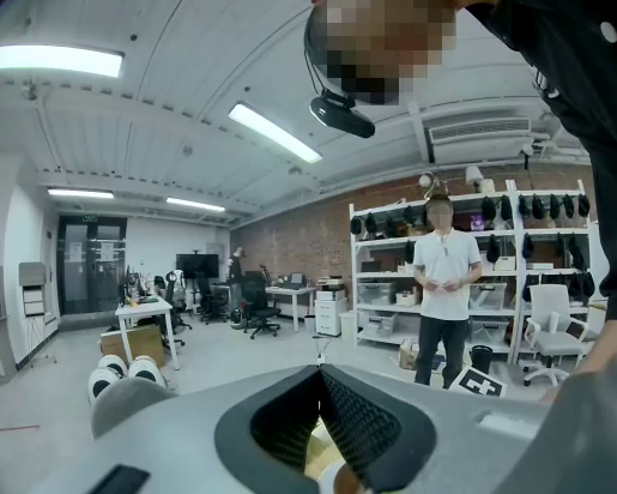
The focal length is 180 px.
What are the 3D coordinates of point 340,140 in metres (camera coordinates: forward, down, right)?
(2.342, -1.479, 0.428)

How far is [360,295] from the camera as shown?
7.572ft

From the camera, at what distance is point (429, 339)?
3.427 ft

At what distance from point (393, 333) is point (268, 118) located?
288.4cm

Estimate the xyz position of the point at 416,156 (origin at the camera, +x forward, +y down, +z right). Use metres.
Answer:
(2.480, -1.475, 1.662)

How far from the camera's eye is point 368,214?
2297 mm

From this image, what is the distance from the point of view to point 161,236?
12.955 ft

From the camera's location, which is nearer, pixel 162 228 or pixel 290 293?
pixel 290 293

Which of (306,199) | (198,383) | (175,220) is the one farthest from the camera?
(175,220)

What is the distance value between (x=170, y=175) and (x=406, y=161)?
13.256 feet

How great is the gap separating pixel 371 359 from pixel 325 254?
6.676 feet

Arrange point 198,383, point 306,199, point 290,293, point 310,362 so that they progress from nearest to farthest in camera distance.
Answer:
point 198,383, point 310,362, point 290,293, point 306,199

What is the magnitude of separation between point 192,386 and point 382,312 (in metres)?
2.391

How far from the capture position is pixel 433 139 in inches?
68.61

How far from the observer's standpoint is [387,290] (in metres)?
2.103

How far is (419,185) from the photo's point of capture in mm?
2463

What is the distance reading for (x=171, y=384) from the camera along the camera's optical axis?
49.98 inches

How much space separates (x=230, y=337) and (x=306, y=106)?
3.475m

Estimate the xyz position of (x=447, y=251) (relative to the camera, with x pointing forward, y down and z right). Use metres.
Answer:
(1.036, 0.005, 0.937)

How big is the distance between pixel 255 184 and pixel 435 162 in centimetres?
305.0

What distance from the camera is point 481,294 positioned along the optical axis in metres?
1.423

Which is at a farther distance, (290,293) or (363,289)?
(290,293)

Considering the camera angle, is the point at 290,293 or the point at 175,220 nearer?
the point at 290,293
